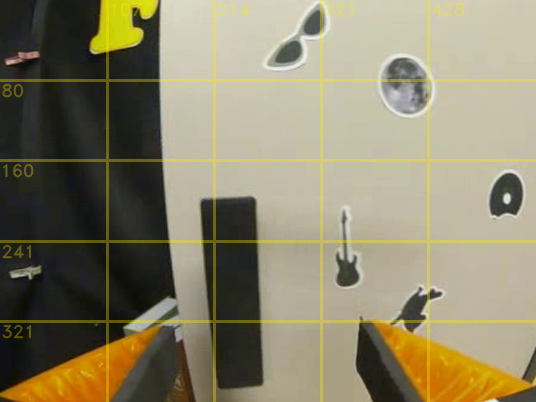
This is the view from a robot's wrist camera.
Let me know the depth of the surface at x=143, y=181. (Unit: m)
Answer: around 0.874 m
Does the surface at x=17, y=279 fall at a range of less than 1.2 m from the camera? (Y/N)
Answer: Y
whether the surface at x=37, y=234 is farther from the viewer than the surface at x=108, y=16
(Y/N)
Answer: Y
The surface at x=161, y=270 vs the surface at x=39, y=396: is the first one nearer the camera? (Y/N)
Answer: N
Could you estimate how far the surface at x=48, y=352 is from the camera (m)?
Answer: around 0.936 m
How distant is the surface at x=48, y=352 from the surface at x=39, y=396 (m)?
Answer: around 1.111 m
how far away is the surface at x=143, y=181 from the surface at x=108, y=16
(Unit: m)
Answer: around 0.487 m
